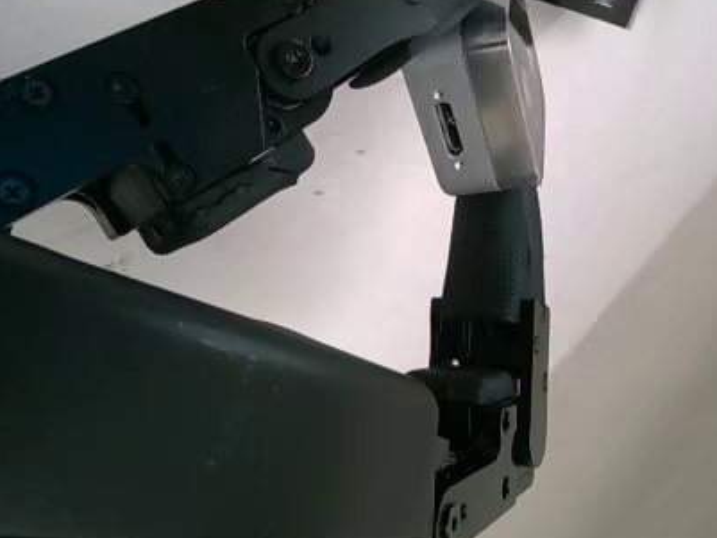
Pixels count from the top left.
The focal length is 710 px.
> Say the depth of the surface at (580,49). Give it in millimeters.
I'd say 437 millimeters.
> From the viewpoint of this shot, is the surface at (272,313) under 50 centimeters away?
yes
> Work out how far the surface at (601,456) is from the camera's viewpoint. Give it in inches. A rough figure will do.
42 inches from the camera.
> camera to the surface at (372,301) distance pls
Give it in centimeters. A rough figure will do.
40 centimeters or so.
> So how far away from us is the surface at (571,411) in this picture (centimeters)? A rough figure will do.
About 111 centimeters.
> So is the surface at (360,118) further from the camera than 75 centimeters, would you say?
no
